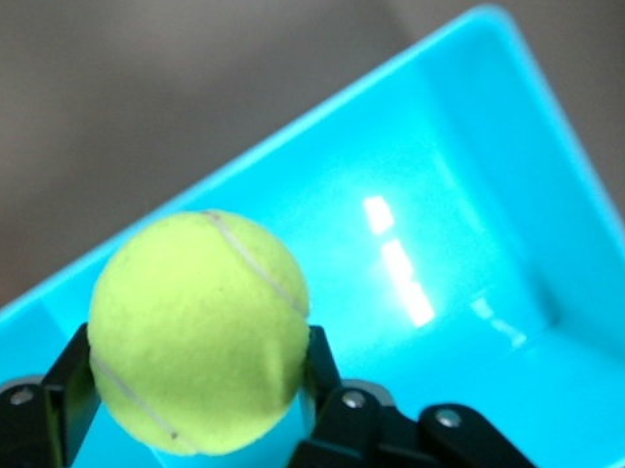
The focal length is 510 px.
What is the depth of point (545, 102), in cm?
22.1
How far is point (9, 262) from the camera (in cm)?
34.1
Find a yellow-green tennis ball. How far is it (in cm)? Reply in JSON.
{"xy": [199, 327], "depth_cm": 12.4}
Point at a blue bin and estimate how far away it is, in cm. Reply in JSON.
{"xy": [437, 200], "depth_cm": 34.0}
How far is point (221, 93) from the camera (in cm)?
32.9
